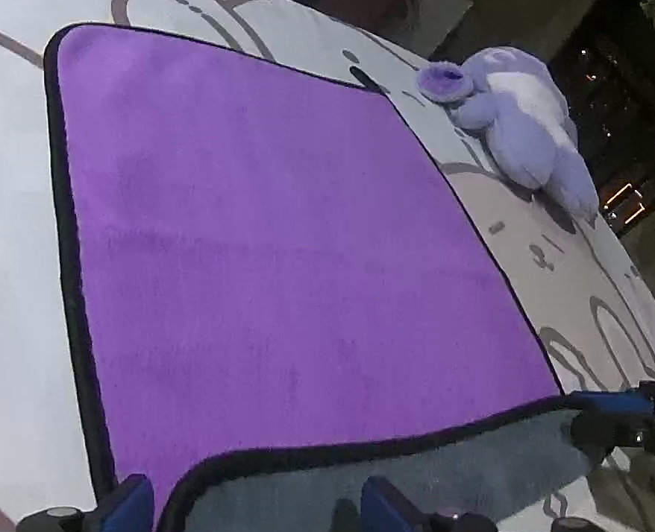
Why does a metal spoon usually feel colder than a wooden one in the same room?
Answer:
Metal conducts heat away from your hand faster than wood does.
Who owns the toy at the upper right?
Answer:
Can't tell from the photo
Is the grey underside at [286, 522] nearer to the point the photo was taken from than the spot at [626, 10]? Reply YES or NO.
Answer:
YES.
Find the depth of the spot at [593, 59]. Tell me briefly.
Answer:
It's roughly 2672 millimetres from the lens.
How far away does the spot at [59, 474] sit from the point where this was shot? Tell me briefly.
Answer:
Its depth is about 141 millimetres.
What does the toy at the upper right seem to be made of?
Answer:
Soft plush fabric
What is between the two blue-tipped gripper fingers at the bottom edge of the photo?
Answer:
Part of a black-edged purple and grey cloth is between them.
